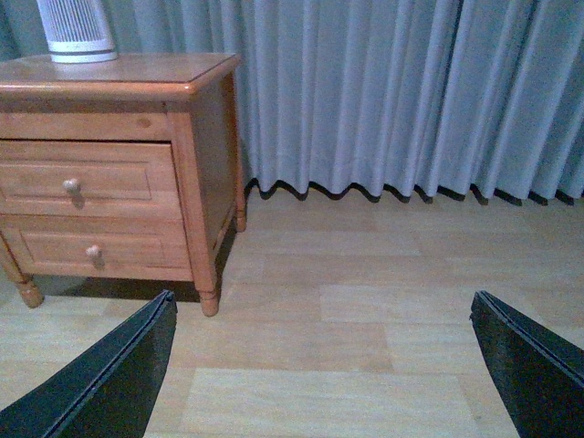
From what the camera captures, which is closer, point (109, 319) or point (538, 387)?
point (538, 387)

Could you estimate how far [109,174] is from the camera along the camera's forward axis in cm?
62.4

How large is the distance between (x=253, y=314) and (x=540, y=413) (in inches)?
31.03

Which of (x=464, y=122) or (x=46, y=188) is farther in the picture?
(x=464, y=122)

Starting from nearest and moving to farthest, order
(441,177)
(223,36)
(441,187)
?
(223,36)
(441,177)
(441,187)

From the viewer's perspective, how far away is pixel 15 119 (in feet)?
1.92

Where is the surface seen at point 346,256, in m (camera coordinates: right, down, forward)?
(0.152, 0.095, 1.025)

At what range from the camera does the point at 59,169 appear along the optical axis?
624 millimetres

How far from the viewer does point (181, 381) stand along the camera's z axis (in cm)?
68.3

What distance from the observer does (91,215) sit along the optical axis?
665 mm

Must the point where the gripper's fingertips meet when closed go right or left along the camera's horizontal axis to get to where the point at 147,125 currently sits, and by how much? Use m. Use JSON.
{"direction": "left", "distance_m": 0.241}

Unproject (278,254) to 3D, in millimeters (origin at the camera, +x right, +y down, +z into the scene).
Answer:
(-38, 88, 1035)

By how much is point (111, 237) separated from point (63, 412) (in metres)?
0.70

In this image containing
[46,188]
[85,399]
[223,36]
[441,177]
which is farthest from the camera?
[441,177]

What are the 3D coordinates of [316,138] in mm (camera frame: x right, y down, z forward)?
(70, -248, 1062)

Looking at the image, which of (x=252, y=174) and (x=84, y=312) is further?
(x=252, y=174)

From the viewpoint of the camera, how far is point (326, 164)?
110.0 centimetres

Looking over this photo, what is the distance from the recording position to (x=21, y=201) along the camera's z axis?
0.66m

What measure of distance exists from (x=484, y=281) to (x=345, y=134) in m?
0.54

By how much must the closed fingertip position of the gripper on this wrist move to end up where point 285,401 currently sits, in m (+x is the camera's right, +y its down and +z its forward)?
(-0.021, 0.298, 0.547)

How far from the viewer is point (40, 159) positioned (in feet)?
2.02

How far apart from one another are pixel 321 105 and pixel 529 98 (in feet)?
1.83

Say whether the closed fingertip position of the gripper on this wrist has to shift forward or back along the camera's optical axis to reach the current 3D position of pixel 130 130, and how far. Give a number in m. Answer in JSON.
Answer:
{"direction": "forward", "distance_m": 0.486}

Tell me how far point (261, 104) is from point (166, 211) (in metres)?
0.48

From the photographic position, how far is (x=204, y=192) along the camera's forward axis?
0.70m

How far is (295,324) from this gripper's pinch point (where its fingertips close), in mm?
734

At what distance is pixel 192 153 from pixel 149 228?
176 mm
